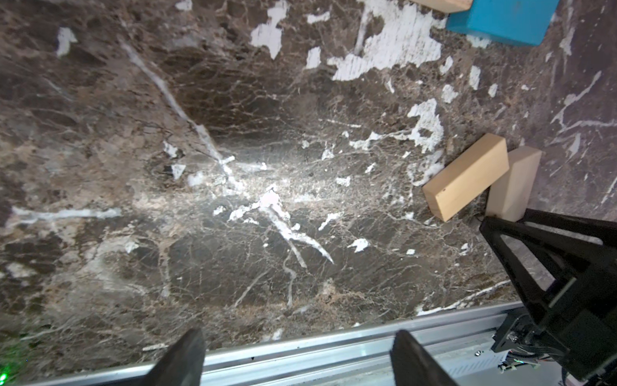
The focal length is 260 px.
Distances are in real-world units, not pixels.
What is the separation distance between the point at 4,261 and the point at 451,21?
25.3 centimetres

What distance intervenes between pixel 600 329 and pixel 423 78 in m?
0.17

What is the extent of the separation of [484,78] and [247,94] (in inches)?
6.02

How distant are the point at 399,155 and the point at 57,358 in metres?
0.24

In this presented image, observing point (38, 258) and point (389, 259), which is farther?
point (389, 259)

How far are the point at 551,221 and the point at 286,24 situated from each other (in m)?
0.26

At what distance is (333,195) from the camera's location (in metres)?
0.17

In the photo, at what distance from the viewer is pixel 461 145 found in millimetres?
193

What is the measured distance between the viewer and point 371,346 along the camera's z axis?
0.875 ft

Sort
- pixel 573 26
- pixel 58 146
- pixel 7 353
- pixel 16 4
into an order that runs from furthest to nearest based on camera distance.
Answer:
1. pixel 573 26
2. pixel 7 353
3. pixel 58 146
4. pixel 16 4

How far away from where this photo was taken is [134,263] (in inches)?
5.55

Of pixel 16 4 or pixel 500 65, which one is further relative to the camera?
pixel 500 65

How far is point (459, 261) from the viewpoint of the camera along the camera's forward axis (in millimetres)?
258

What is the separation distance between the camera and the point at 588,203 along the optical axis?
0.30m

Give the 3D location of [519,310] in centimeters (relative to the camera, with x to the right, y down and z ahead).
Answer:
(27.4, 14.3, 35.1)

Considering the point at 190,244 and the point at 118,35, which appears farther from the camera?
the point at 190,244

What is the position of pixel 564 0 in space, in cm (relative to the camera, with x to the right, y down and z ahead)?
(15.8, -11.2, 17.1)

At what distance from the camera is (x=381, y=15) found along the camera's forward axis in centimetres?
13.5

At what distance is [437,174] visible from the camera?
19.5 cm

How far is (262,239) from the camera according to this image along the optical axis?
16.5cm

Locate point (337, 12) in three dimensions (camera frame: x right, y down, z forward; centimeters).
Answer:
(1.3, -8.0, 12.6)

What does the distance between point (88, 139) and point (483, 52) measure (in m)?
0.22

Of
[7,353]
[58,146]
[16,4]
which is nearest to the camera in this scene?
[16,4]
